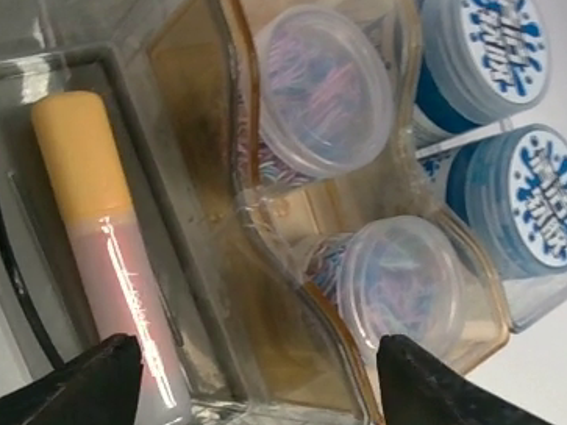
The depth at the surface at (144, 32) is 0.211 m.
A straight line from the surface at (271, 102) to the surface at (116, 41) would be 0.061 m long.
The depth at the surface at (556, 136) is 0.263 m.
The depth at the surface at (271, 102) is 0.201 m.
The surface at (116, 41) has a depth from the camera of 0.217 m.
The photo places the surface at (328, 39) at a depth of 0.217 m.
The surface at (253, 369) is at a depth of 0.233 m.
